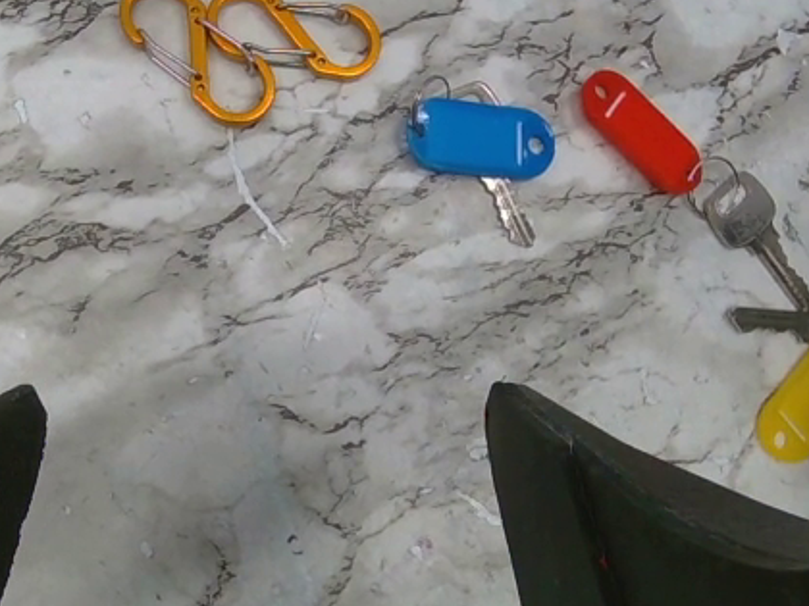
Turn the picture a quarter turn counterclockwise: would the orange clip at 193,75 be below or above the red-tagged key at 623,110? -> below
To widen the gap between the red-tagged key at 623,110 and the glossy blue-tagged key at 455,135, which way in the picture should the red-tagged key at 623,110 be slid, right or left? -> right
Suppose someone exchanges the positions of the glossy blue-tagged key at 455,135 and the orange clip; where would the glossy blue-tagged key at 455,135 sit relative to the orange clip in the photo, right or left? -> left
